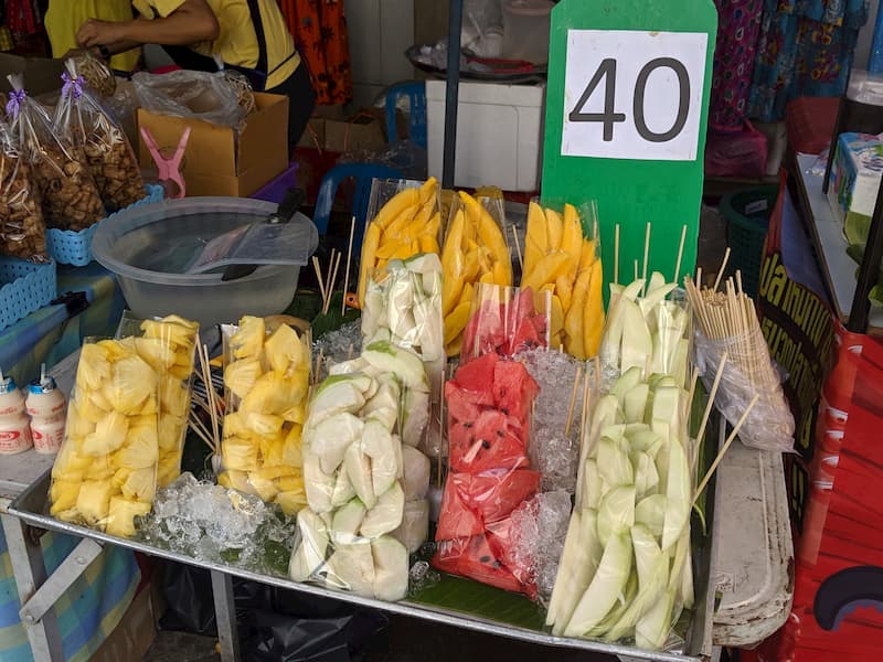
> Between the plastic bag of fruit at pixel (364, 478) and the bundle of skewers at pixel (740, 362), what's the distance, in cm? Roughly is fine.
About 48 cm
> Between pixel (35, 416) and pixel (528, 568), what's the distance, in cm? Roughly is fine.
About 52 cm
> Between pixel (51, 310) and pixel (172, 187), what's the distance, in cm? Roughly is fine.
About 37 cm
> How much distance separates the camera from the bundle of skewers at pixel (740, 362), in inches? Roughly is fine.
About 54 in
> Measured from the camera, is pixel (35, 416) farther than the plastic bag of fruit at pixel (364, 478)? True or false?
True
